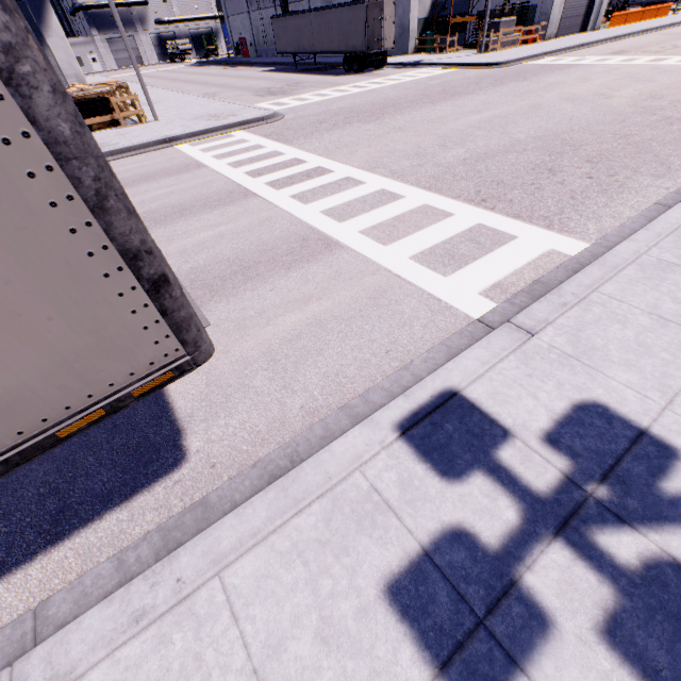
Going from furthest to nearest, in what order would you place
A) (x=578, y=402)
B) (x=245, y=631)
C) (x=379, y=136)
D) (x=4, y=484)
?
(x=379, y=136) → (x=4, y=484) → (x=578, y=402) → (x=245, y=631)

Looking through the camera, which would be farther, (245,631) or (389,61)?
(389,61)

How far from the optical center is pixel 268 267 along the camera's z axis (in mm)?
5984

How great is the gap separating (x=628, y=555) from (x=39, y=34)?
29077 millimetres

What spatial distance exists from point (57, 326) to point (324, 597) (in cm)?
226

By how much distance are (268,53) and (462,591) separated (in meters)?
63.9

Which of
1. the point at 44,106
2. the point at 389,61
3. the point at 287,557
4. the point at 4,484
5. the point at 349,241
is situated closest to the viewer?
the point at 44,106

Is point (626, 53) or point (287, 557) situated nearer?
point (287, 557)

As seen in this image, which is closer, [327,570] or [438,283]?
[327,570]

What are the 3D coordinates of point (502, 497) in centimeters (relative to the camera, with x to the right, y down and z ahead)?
(124, 120, 261)

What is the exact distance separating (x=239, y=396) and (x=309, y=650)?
243cm

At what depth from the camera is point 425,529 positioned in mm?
2498

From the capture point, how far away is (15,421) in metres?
1.80

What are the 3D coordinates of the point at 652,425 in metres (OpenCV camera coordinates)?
(2.69, 0.73, 2.93)

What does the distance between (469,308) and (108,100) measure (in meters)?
20.0

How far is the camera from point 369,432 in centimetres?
310

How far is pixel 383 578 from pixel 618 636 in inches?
54.3

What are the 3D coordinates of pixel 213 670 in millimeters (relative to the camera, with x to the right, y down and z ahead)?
(-762, 1980, 2041)

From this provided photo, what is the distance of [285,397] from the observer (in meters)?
3.84

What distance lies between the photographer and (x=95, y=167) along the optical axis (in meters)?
1.47

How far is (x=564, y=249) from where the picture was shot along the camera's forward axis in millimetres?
5562

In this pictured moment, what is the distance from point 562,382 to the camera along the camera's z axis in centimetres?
334

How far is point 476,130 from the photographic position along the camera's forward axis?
11.4 m
